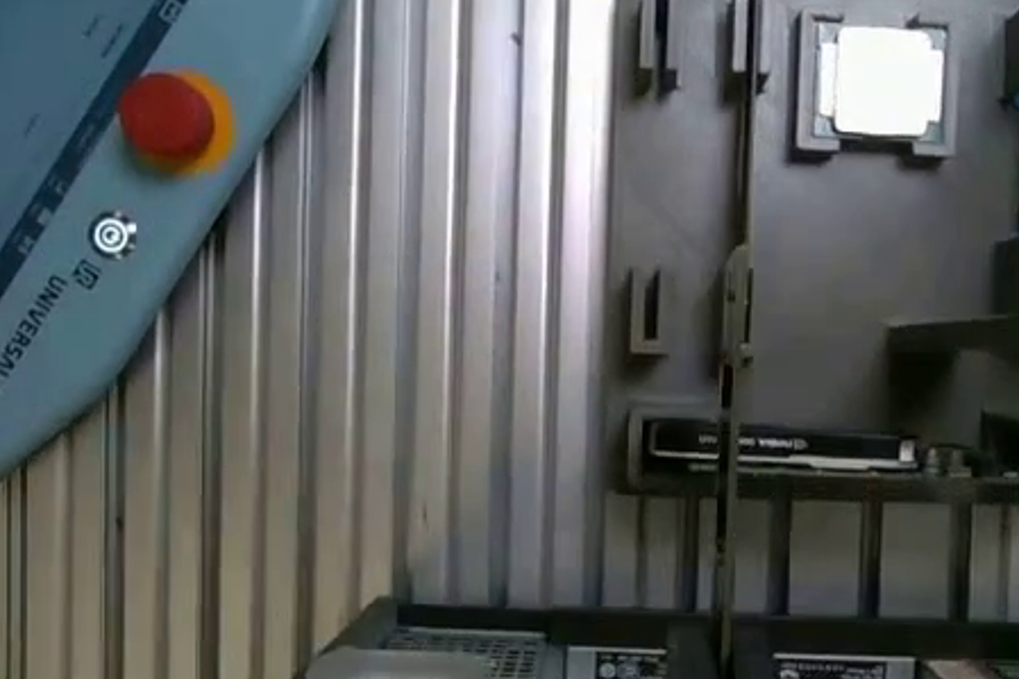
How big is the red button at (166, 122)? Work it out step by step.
Physical size ≈ 3.0 cm
Edge pixels: (166, 73), (166, 160)
Apparent size = 160 - 73 = 87 px
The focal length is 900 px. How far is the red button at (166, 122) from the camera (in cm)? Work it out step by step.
Depth = focal length × physical size / apparent size = 900 × 3.0 / 87 = 31.0 cm
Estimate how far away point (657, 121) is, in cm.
36.7
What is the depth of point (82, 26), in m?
0.331
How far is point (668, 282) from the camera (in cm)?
36.7
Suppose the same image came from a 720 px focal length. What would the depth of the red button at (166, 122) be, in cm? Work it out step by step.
Depth = focal length × physical size / apparent size = 720 × 3.0 / 87 = 24.8 cm
